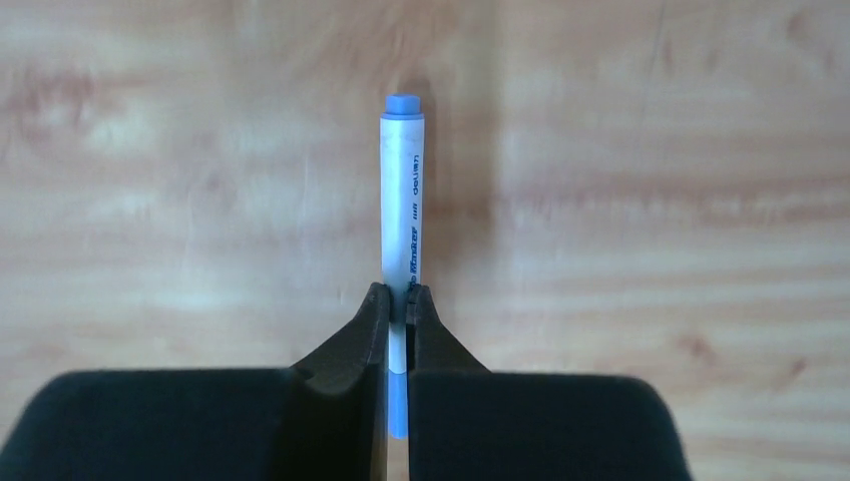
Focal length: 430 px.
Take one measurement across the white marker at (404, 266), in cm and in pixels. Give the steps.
Real span ≈ 1.2 cm
Edge pixels: (382, 266), (420, 266)
Span in the image = 420 − 382 = 38 px
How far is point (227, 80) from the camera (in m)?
0.137
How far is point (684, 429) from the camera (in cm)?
18.3
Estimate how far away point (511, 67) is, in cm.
12.9
